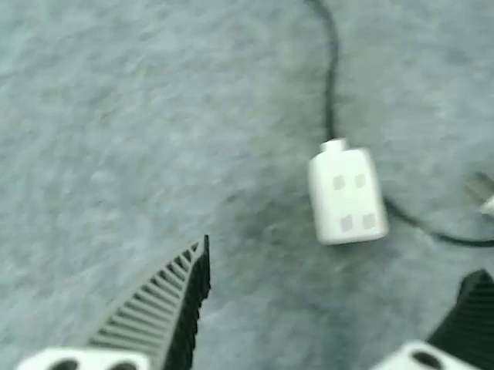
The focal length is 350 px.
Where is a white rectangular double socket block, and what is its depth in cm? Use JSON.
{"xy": [343, 181], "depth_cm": 17.8}
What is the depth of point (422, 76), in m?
0.222
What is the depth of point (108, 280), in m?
0.181
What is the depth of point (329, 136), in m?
0.208
